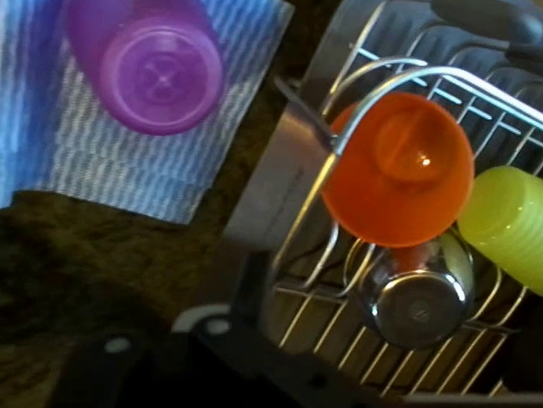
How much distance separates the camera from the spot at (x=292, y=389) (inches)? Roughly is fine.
Its depth is about 3 in.

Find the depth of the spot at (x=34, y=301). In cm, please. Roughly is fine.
Close to 39 cm.

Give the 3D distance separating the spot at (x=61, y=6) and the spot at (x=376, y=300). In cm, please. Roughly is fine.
roughly 24 cm

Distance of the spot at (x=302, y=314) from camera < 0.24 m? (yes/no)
No

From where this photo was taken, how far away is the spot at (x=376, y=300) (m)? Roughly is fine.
It's about 0.34 m away.

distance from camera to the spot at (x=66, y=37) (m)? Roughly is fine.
Roughly 0.31 m from the viewpoint.

